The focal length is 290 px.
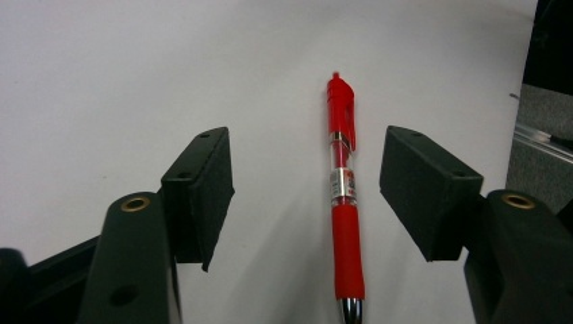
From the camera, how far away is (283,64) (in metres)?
0.199

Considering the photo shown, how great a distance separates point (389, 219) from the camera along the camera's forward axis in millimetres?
138

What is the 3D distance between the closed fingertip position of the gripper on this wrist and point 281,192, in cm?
4.1

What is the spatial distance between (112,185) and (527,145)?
1354 mm

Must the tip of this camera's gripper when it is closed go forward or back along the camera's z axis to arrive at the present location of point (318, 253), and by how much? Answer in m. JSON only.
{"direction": "forward", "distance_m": 0.020}

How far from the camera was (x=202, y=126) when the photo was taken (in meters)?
0.165

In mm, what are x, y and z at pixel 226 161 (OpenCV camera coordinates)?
(-20, 0, 99)

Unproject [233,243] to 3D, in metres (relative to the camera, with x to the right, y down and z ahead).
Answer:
(-0.023, 0.036, 0.128)

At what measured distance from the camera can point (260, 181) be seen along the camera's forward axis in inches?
5.77

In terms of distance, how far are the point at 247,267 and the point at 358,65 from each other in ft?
0.497

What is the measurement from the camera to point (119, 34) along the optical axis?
0.209 meters

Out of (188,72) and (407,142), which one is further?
(188,72)

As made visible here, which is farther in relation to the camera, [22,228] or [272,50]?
[272,50]

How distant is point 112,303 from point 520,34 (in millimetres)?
312

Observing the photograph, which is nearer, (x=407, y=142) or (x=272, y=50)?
(x=407, y=142)

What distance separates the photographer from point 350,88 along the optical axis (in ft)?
0.576

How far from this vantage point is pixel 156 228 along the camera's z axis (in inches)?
2.45

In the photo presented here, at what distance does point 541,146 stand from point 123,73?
1371 millimetres

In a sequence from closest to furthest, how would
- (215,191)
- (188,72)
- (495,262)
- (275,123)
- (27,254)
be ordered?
(495,262), (215,191), (27,254), (275,123), (188,72)

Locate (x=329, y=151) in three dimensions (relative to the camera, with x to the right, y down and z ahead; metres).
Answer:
(0.023, -0.006, 0.159)

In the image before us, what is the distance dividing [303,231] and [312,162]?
0.126 feet

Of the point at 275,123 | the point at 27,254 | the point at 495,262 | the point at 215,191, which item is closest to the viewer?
the point at 495,262

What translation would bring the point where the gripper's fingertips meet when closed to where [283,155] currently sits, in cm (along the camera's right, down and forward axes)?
(-0.6, 0.1, 4.8)

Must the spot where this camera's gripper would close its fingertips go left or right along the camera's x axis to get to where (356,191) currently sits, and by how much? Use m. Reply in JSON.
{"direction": "right", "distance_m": 0.030}

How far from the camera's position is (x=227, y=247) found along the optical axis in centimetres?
12.7

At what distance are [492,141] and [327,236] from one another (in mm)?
117

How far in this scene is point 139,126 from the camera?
0.534ft
